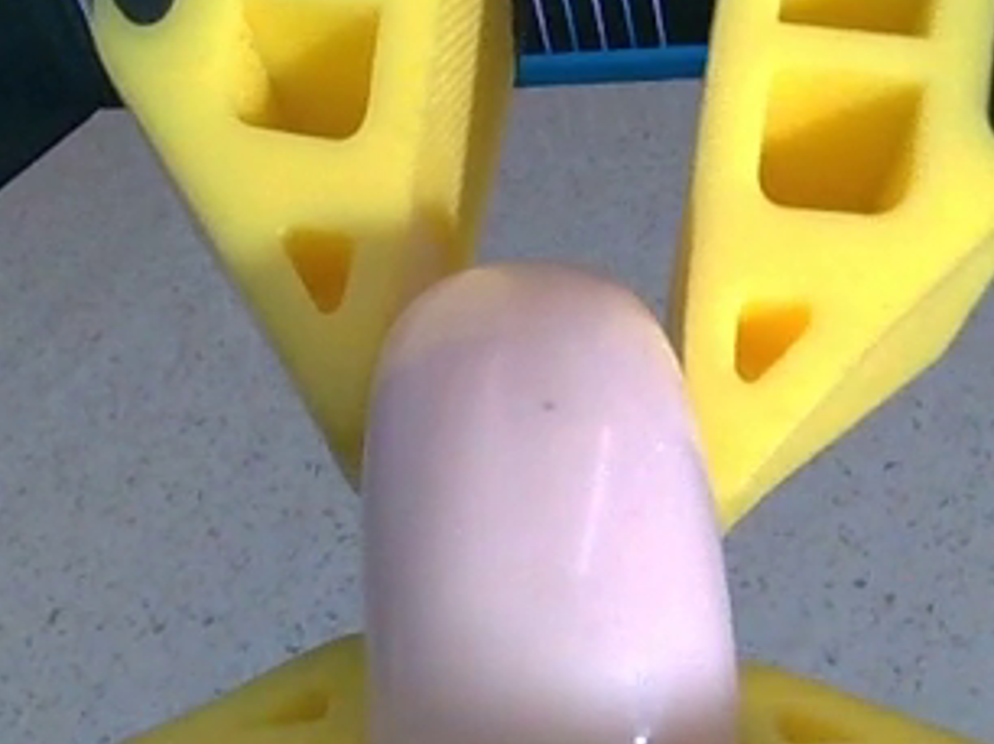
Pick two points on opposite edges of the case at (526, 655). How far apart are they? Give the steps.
Physical span ~ 1.9 cm
Edge pixels: (367, 662), (734, 647)
Span in the image = sqrt((734 - 367)**2 + (662 - 647)**2) = 367 px
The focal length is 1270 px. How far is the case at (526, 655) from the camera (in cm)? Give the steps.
Depth = focal length * physical span / span in the image = 1270 * 1.9 / 367 = 6.6 cm
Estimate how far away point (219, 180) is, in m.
0.090
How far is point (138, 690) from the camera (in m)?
0.395
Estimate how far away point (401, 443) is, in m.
0.068
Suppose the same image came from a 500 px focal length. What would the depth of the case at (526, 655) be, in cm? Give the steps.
Depth = focal length * physical span / span in the image = 500 * 1.9 / 367 = 2.6 cm
